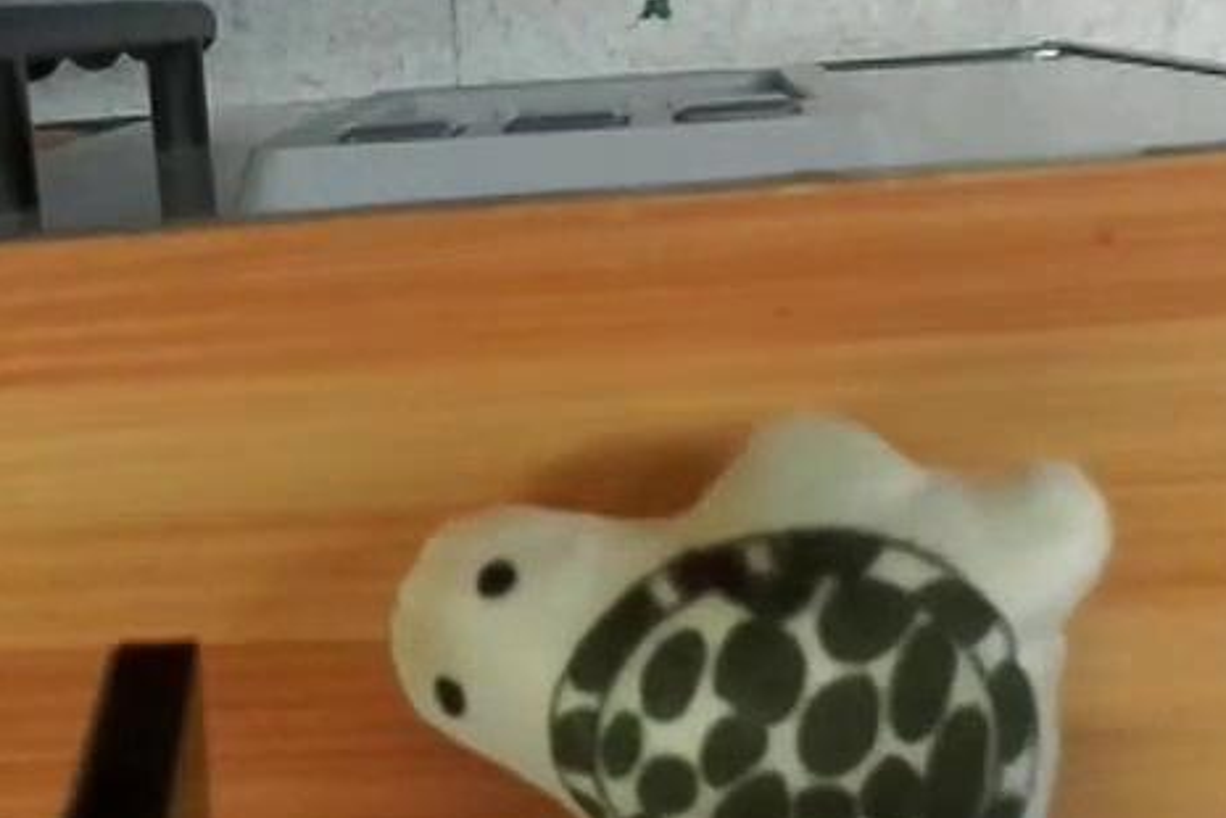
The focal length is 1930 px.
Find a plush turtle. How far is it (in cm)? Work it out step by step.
Position in the image: (810, 737)
Edge pixels: (393, 609), (1058, 763)
Size in the image = sqrt((1058 - 393)^2 + (763 - 609)^2) = 683 px
True size: about 6.8 cm
Depth = focal length * true size / size in the image = 1930 * 6.8 / 683 = 19.2 cm
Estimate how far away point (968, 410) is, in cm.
20.3
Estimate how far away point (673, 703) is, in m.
0.18
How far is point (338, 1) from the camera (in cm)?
75.9
